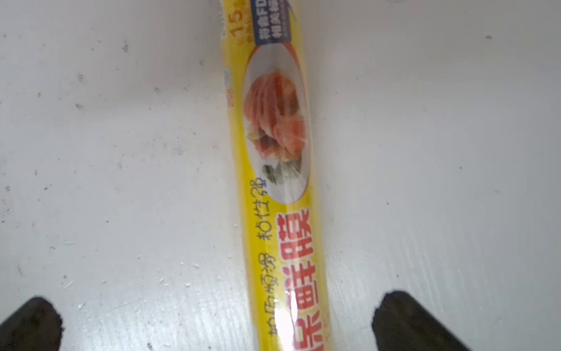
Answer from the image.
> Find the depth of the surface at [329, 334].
19.1 centimetres
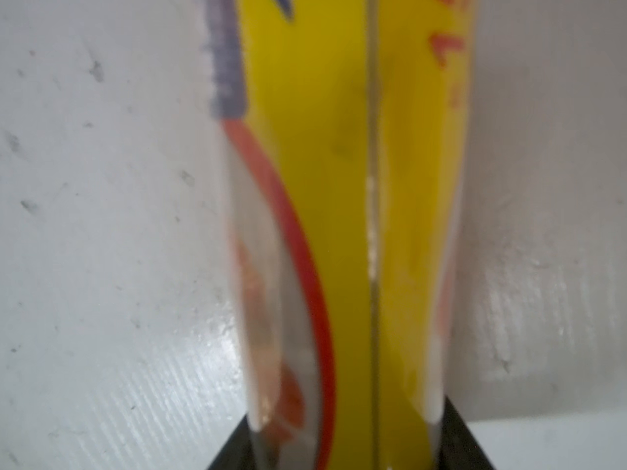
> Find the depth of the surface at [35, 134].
8.6 centimetres
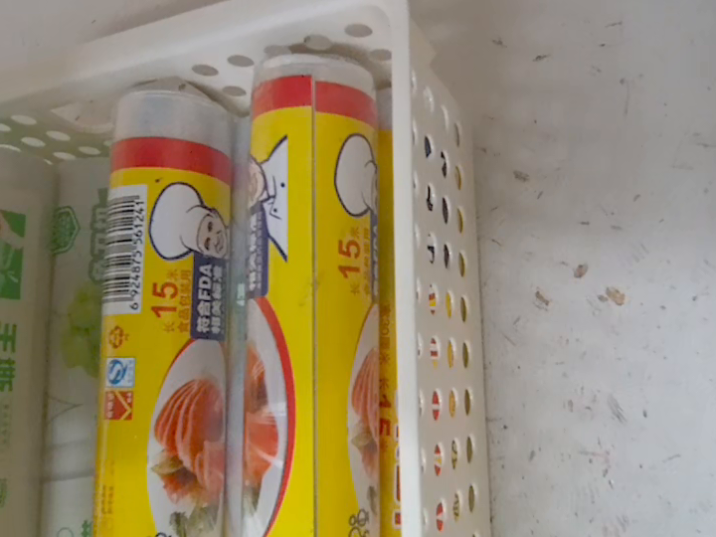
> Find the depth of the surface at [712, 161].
21.4 centimetres
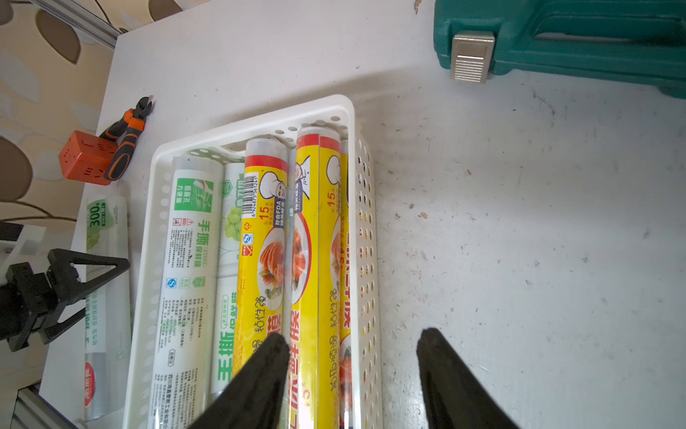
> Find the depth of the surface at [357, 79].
28.0 centimetres
